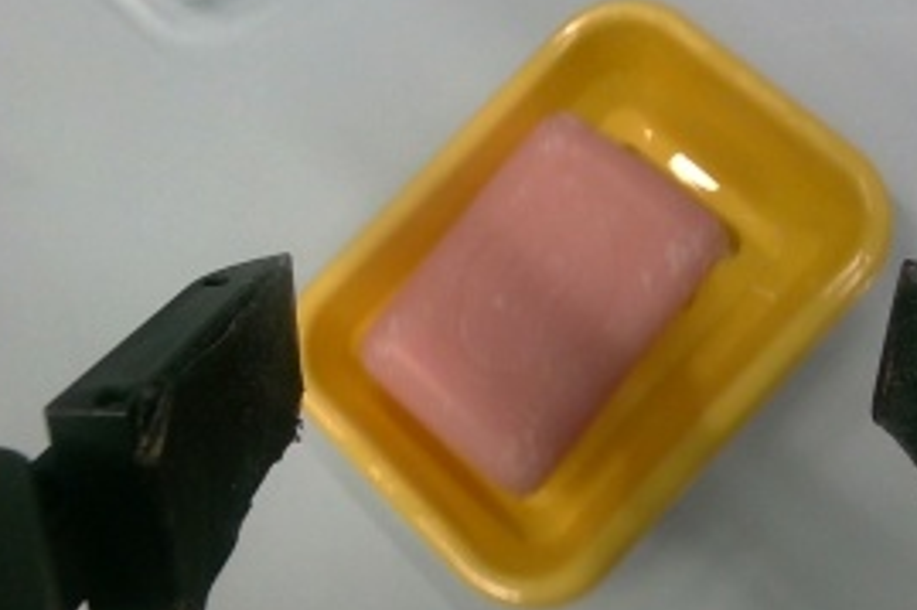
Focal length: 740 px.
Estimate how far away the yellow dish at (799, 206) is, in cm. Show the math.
Physical size ≈ 12.6 cm
Opposite edges: (388, 499), (783, 94)
Apparent size = sqrt((783 - 388)^2 + (499 - 94)^2) = 566 px
Depth = focal length * physical size / apparent size = 740 * 12.6 / 566 = 16.5 cm
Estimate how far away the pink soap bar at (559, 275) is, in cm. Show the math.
Physical size ≈ 7.6 cm
Opposite edges: (433, 431), (650, 164)
Apparent size = sqrt((650 - 433)^2 + (431 - 164)^2) = 344 px
Depth = focal length * physical size / apparent size = 740 * 7.6 / 344 = 16.3 cm
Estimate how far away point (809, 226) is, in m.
0.18
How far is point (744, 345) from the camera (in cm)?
16.8
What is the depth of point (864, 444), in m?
0.18
